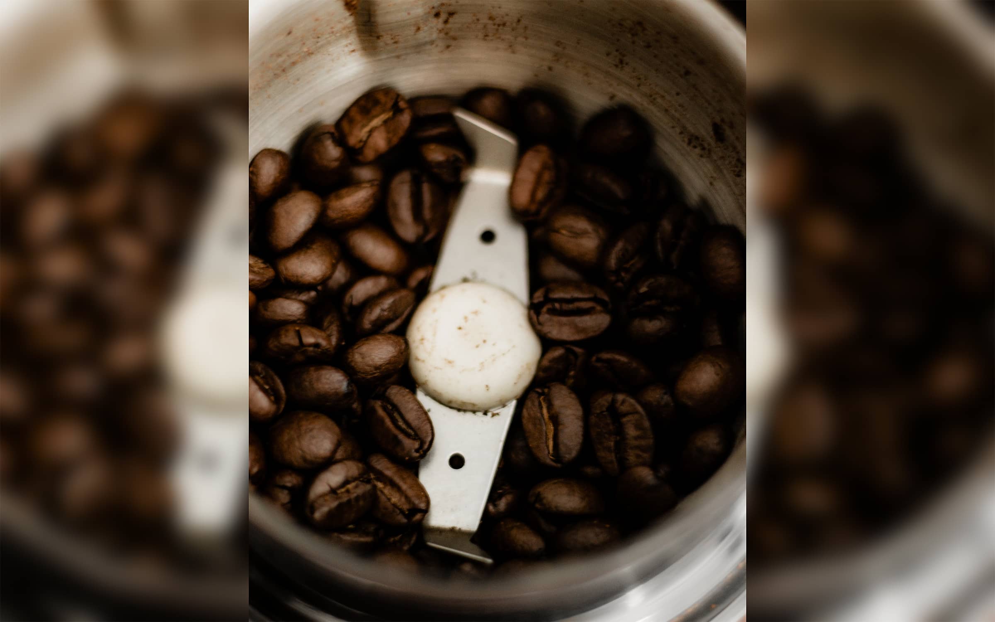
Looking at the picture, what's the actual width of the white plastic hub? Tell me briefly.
I'd put it at 1.8 centimeters.

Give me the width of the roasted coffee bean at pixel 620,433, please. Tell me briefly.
Around 0.8 centimeters across.

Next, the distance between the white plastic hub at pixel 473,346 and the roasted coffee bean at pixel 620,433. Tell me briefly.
Around 2.5 centimeters, point to point.

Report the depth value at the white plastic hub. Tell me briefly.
Roughly 12.7 centimeters.

